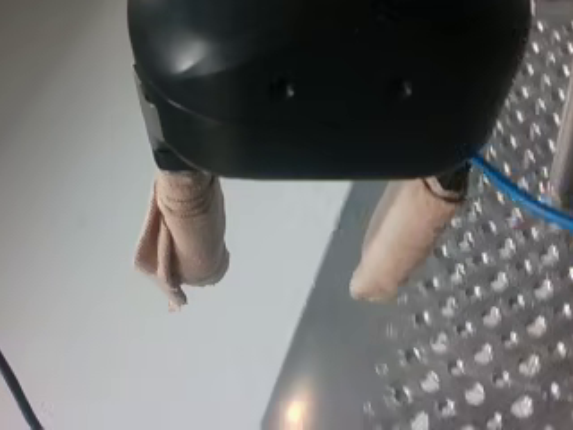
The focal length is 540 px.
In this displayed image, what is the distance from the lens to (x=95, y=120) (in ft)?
1.510

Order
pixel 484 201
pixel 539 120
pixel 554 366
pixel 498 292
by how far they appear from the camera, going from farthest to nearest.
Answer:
1. pixel 539 120
2. pixel 484 201
3. pixel 498 292
4. pixel 554 366

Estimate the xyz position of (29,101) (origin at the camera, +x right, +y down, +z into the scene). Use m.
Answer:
(-0.241, -0.107, 0.509)

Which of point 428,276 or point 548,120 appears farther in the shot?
point 548,120

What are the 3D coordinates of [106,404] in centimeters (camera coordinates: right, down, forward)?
(-10.2, 10.7, 30.3)

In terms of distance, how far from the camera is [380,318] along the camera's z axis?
284 millimetres

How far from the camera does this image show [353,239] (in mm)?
316

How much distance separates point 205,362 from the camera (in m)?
0.297

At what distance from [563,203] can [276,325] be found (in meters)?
0.165

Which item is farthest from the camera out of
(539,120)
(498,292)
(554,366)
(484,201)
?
(539,120)

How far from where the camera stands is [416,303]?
0.929 ft

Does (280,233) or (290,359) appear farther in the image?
(280,233)

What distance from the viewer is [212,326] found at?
1.011ft

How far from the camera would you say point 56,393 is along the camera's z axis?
0.316 metres

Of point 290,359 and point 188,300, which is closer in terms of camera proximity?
point 290,359

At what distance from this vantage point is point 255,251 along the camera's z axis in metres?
0.330

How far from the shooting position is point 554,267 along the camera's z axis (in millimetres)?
275

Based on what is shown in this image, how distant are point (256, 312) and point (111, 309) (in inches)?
3.88

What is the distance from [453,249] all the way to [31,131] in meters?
0.378

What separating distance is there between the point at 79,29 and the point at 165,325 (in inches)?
14.81

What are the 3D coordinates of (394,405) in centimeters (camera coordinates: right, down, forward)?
(5.1, 9.0, 25.7)

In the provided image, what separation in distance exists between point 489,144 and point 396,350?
13.8 cm

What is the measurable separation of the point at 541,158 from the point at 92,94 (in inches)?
14.53
